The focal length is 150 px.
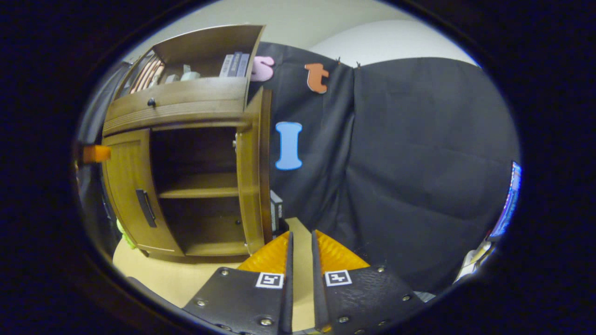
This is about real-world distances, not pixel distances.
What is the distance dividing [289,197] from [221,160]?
0.444 meters

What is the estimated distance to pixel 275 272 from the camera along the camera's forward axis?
0.233ft

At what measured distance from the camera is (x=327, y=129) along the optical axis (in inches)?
34.32

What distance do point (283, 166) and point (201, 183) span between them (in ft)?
1.563

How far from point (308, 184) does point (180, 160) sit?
0.733 metres

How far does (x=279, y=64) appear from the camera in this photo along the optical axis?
27.19 inches

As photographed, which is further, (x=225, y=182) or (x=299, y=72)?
(x=299, y=72)

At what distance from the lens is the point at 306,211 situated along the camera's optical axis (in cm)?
91.1

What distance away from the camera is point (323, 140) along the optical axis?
880mm

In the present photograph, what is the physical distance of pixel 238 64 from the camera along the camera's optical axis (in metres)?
0.430

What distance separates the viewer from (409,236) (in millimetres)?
535

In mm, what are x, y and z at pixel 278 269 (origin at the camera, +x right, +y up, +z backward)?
(-13, -71, -75)

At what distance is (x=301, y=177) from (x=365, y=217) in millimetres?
464

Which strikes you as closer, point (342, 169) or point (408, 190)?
point (408, 190)

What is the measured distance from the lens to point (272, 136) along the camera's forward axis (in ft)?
2.587

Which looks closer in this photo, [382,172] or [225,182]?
[225,182]

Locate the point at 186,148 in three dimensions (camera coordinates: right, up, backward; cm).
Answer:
(-56.3, 13.0, -58.7)
